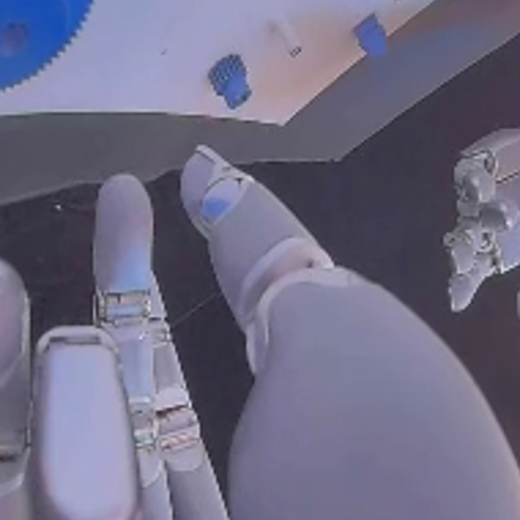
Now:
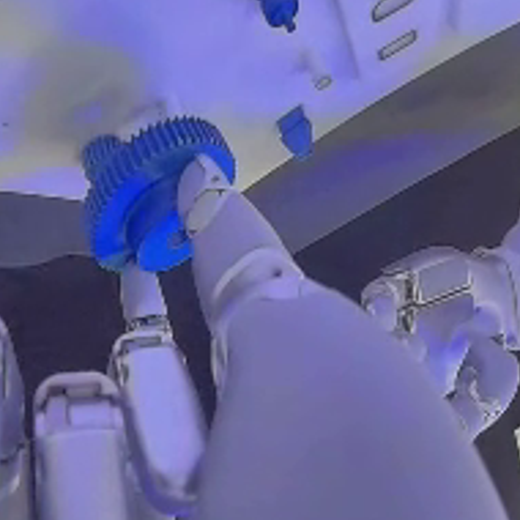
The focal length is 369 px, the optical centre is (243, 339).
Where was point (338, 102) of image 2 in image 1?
[404, 6]
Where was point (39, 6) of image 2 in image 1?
out of view
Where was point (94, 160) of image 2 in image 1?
[220, 77]
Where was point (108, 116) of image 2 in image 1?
[236, 39]
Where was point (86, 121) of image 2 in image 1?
[221, 46]
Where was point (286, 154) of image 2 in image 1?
[360, 53]
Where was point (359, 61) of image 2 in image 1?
out of view
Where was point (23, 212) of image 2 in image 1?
[153, 129]
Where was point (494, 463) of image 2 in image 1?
out of view
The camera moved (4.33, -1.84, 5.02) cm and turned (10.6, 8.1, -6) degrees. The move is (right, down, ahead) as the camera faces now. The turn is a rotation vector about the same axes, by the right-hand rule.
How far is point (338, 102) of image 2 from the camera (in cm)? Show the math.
In image 1: (404, 6)
Lens distortion: too large to triangulate
Depth ~ 23.2 cm
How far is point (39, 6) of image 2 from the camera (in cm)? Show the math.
In image 1: out of view, so can't triangulate
Depth ~ 8.5 cm
